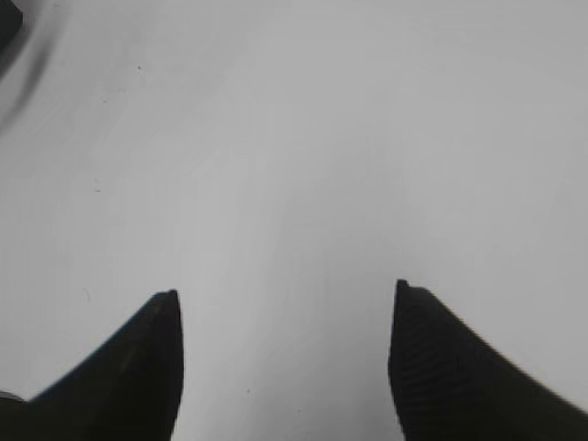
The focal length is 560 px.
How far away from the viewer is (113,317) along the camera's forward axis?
0.354 m

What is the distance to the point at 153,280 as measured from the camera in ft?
1.212

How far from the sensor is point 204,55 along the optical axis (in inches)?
19.35

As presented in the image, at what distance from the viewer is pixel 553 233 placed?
0.399 metres

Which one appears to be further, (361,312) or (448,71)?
(448,71)

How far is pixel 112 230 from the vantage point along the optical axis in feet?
1.277

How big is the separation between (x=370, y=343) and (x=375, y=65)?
0.255 metres

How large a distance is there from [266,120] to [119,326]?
19.8 centimetres

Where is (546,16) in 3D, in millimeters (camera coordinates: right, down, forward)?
(240, -194, 534)

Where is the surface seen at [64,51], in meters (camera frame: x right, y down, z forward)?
(-0.198, -0.146, 0.486)

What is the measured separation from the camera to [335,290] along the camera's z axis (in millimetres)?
370

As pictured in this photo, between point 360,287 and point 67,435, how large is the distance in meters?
0.312

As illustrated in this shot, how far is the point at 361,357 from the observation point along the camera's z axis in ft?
1.136

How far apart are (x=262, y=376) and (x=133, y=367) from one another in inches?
10.24

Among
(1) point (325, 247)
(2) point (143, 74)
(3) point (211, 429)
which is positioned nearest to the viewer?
(3) point (211, 429)

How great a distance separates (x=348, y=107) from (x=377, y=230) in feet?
0.393

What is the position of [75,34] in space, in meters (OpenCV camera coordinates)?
(-0.193, -0.165, 0.498)

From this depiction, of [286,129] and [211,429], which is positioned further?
[286,129]

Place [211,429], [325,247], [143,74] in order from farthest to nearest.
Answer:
[143,74], [325,247], [211,429]

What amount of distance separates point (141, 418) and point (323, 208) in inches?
12.66

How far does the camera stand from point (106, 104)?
45.4 centimetres

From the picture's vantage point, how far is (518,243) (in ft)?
1.292
